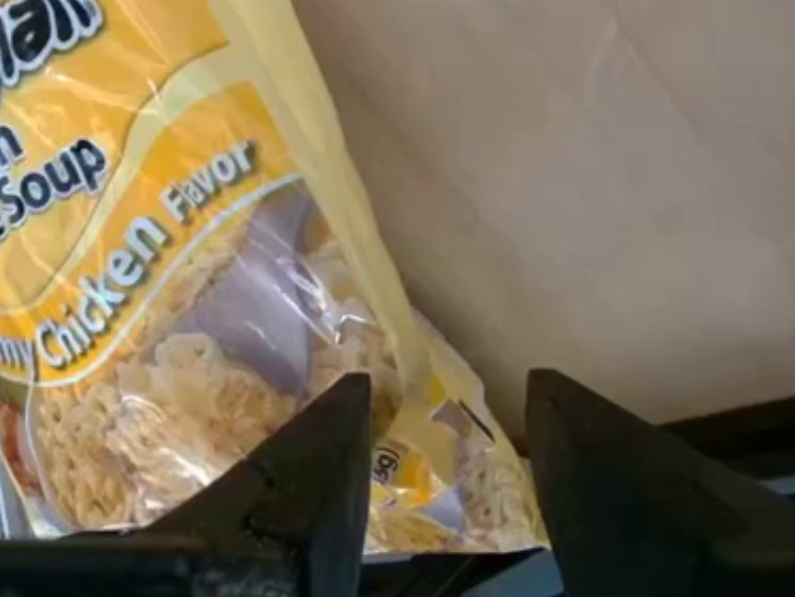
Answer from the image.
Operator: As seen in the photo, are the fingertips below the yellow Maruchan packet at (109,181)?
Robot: yes
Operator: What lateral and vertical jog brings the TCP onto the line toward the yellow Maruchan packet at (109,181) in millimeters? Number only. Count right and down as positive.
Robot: [-58, -30]
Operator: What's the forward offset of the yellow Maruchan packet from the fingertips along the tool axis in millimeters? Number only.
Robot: 24
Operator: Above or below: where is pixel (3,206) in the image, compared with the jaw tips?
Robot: above
